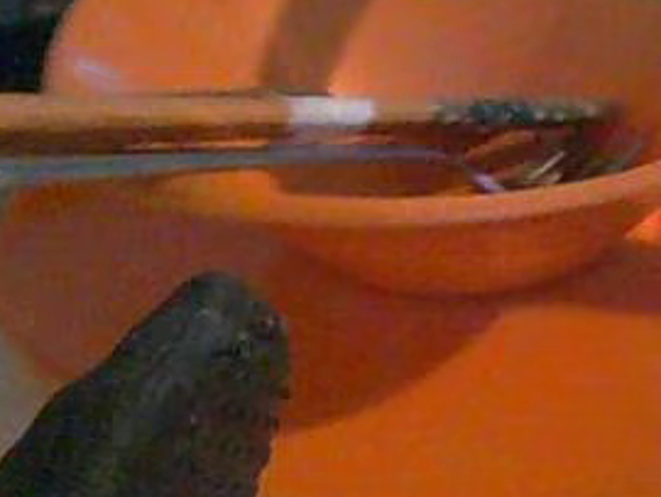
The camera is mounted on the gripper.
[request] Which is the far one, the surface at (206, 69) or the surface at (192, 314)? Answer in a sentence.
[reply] Between the surface at (206, 69) and the surface at (192, 314), the one lying at greater depth is the surface at (206, 69).
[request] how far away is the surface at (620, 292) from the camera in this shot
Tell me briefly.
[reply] The surface at (620, 292) appears at a camera distance of 23.2cm.
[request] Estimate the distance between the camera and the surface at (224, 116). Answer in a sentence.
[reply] Seen from the camera, the surface at (224, 116) lies at a depth of 20.1cm.
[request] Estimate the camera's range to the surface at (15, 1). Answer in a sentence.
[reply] From the viewpoint of this photo, the surface at (15, 1) is 38.5cm away.
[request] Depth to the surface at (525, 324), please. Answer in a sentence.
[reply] Looking through the camera, the surface at (525, 324) is about 22.7cm away.
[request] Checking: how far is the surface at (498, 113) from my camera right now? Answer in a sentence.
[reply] Along the camera's viewing axis, the surface at (498, 113) is 24.4cm out.
